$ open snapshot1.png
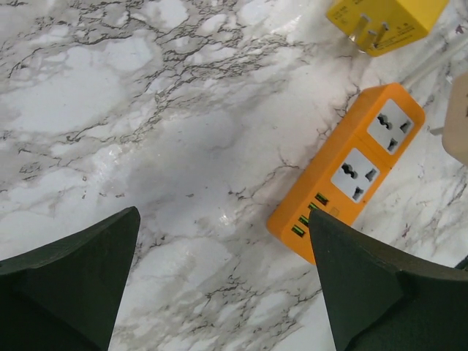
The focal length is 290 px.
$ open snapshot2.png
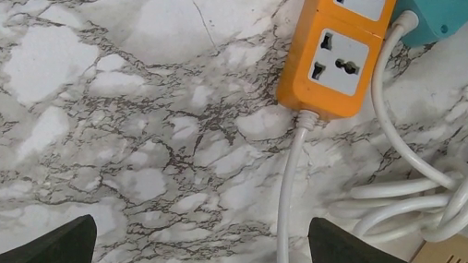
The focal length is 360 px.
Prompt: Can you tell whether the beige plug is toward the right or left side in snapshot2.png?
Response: Right.

